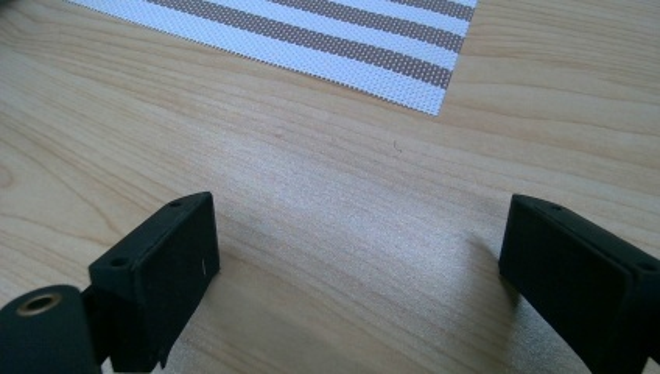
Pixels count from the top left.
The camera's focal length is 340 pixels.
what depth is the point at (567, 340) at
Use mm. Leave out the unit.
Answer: 67
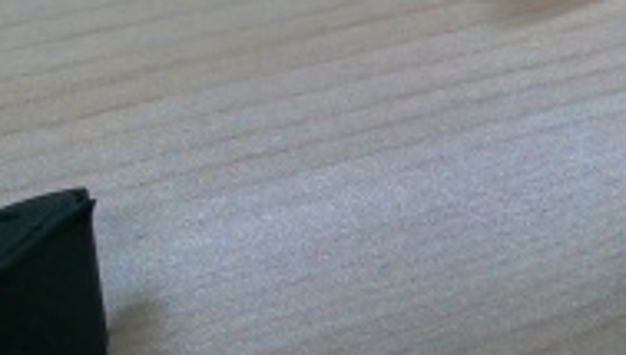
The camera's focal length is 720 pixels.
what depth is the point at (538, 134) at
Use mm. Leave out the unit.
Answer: 112
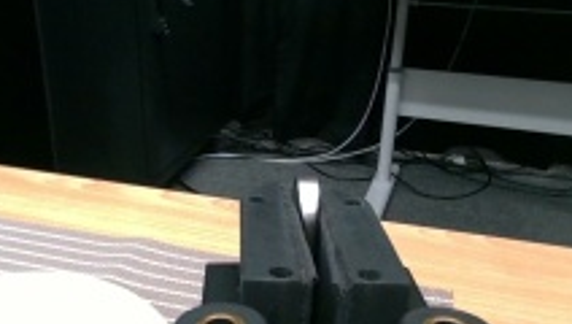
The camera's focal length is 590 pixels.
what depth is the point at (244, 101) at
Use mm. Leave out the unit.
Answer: 2200
